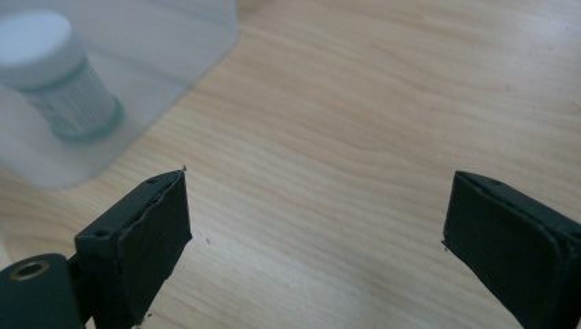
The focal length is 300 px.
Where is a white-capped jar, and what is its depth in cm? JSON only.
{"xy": [47, 71], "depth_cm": 13.1}
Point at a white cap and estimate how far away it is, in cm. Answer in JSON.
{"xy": [43, 54], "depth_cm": 12.8}
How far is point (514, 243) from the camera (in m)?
0.069
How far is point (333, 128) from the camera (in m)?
0.177
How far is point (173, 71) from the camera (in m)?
0.204
